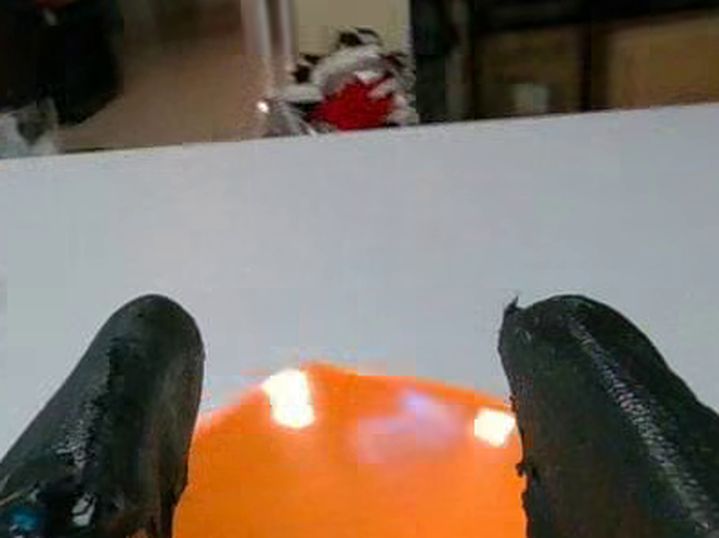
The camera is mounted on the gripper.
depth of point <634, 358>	0.08 m
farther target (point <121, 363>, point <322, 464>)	Point <322, 464>
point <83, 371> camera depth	0.08 m
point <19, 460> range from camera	0.06 m
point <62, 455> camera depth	0.06 m
